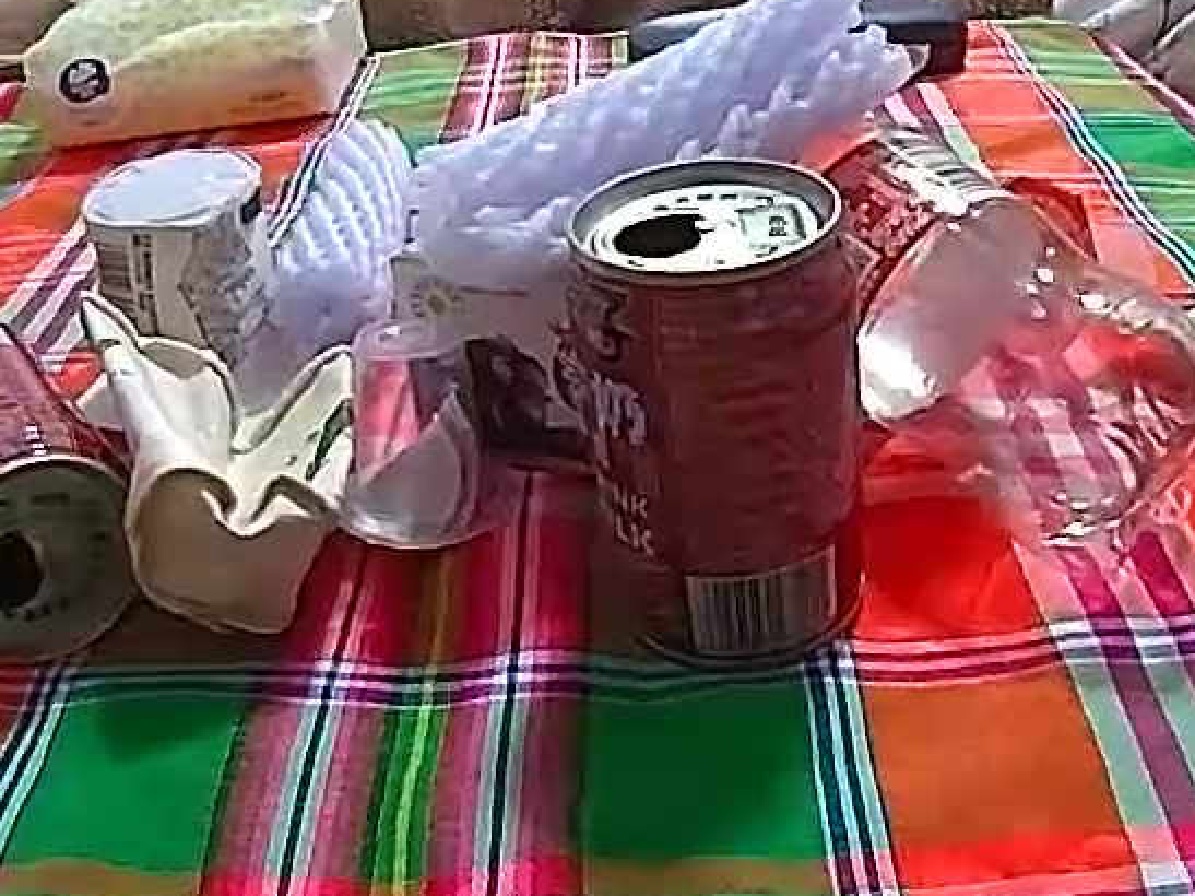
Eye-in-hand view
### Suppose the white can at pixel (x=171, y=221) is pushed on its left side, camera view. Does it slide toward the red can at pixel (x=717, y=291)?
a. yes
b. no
a

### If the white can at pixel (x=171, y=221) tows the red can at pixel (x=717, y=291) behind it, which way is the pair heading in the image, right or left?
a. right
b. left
b

